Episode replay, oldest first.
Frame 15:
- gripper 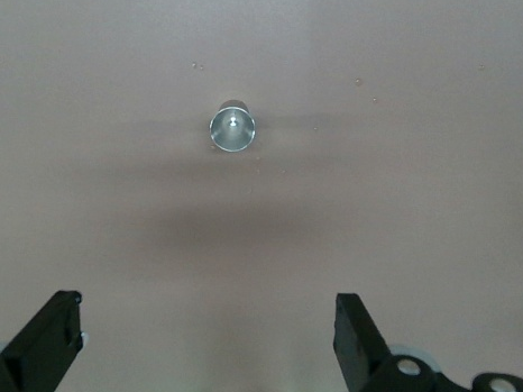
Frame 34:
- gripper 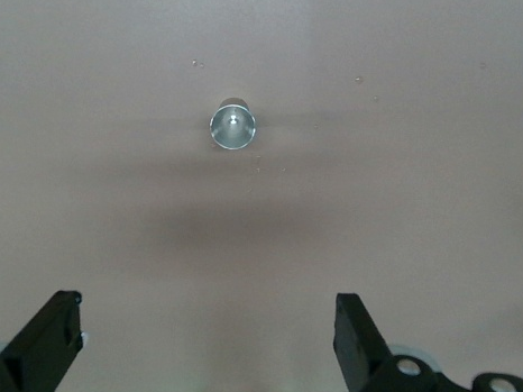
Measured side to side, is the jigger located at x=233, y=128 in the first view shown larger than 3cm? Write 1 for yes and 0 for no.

1

